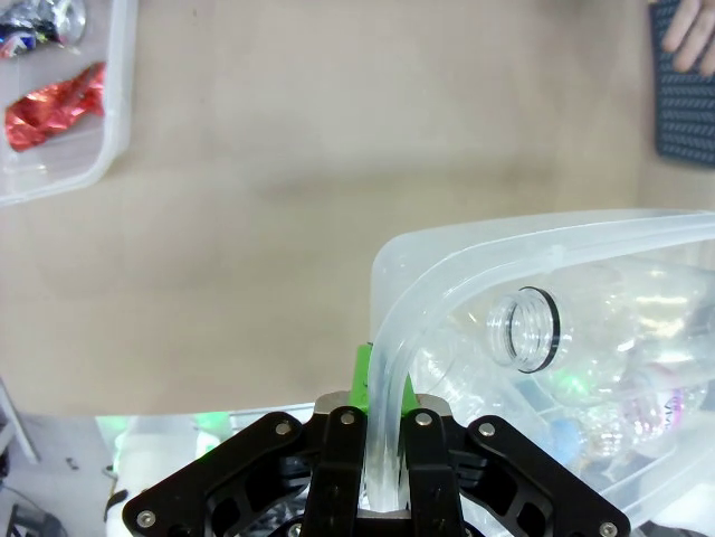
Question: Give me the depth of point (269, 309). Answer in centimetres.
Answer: 41.3 centimetres

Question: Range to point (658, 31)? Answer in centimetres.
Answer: 37.8 centimetres

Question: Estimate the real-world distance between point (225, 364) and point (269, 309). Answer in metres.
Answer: 0.083 metres

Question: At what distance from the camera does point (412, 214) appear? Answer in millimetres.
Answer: 412 millimetres

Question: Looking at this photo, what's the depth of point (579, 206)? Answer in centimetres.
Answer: 45.1 centimetres

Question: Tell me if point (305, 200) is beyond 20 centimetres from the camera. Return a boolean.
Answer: true

